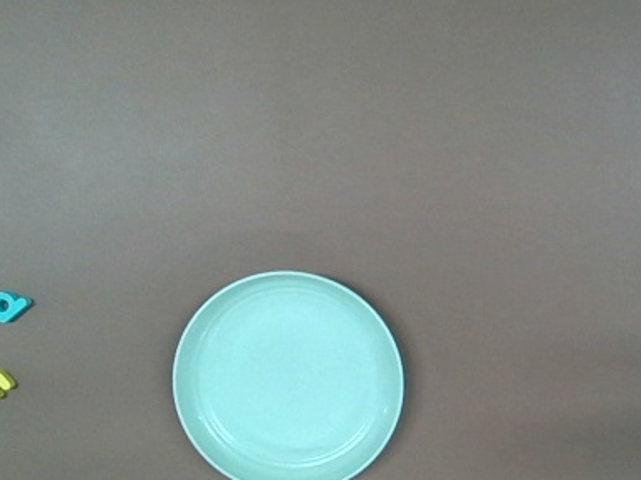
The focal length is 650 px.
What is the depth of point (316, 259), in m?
0.57
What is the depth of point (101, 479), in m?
0.60
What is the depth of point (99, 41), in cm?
53.8
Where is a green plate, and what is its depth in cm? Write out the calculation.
Pixel: (289, 383)
Edge pixels: (173, 382), (405, 382)
Size in pixels = 405 - 173 = 232 px
Actual size ≈ 20.1 cm
Depth = focal length * actual size / size in pixels = 650 * 20.1 / 232 = 56.3 cm
